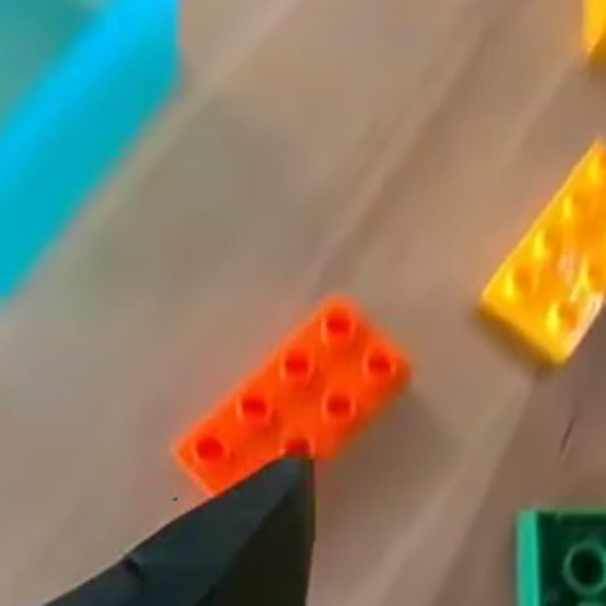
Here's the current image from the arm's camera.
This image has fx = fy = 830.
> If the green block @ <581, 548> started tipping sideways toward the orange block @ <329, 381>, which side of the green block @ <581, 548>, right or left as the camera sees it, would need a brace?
left
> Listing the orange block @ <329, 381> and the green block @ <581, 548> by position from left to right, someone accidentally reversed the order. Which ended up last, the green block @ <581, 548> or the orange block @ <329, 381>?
the orange block
